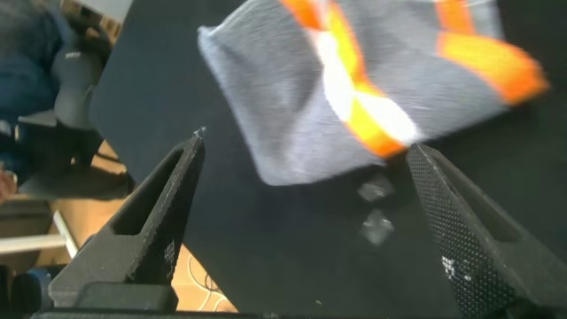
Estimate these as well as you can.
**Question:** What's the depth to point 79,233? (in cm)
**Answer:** 189.4 centimeters.

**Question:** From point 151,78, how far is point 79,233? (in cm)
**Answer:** 191.2 centimeters.

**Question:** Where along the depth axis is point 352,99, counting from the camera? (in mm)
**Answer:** 217 millimeters.

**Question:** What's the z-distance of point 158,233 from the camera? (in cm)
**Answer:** 8.1 centimeters.

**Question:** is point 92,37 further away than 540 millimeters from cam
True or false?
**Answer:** True.

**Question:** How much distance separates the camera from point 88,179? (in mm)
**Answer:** 1094 millimeters.

